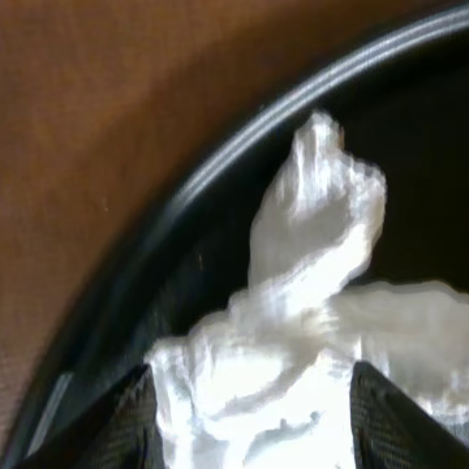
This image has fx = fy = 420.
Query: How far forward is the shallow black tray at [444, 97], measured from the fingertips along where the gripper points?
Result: 6.3 cm
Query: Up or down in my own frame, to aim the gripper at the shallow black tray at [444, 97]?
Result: Up
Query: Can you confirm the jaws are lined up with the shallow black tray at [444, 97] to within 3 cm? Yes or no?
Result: No
